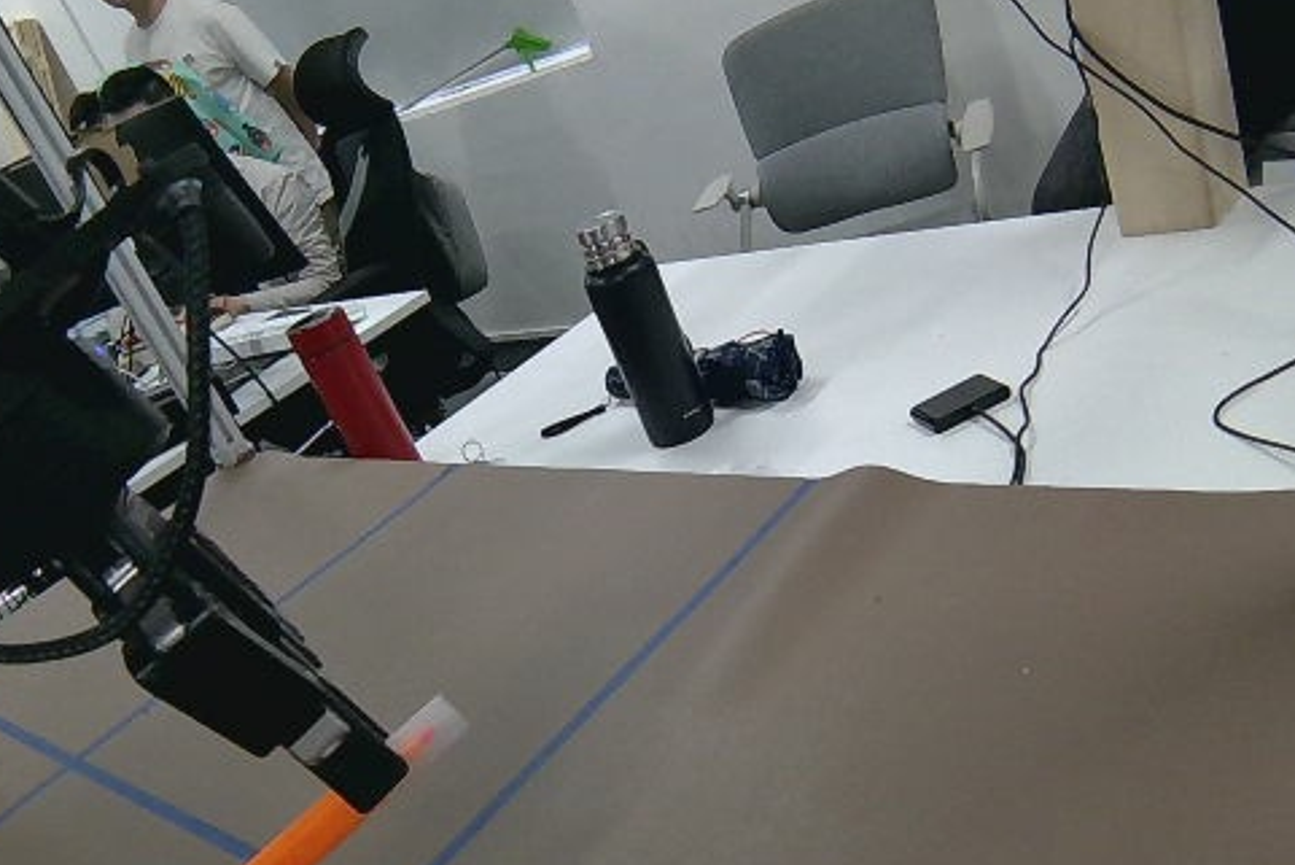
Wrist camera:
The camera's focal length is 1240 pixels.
[request] Give me the width of the black bottle, please.
[reply] around 6.1 centimeters
[request] Camera distance of the black bottle?
[reply] around 107.7 centimeters
[request] What's the biggest dimension of the black bottle?
[reply] around 20.6 centimeters
